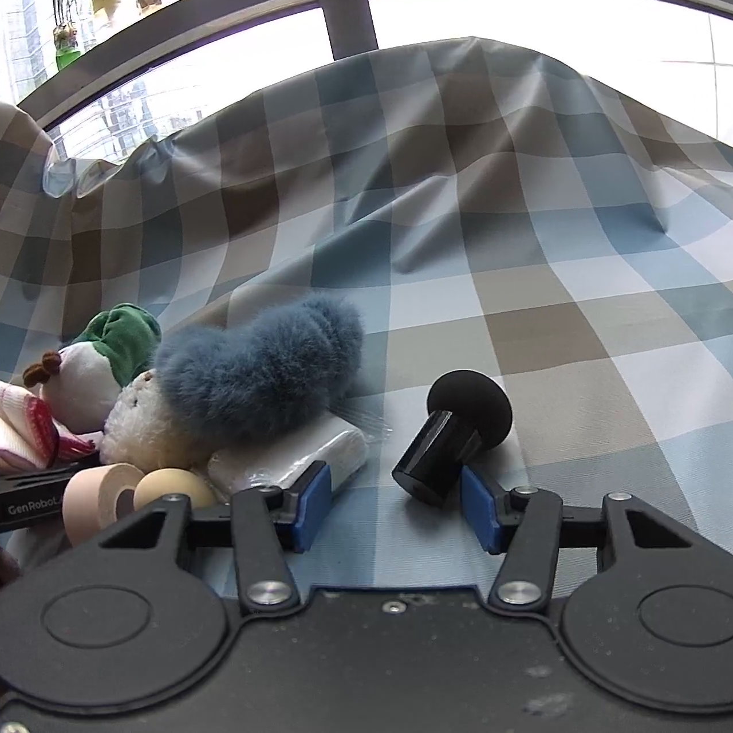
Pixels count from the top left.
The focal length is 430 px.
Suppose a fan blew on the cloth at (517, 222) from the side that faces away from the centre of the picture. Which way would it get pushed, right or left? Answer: Left
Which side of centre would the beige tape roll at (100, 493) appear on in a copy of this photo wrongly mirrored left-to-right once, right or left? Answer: Right
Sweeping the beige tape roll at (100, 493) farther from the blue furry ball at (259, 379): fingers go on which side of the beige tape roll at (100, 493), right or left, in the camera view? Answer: Right
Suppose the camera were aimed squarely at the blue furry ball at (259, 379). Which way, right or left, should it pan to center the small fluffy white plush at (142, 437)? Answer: Left
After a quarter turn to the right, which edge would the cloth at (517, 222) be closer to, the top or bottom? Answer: Bottom
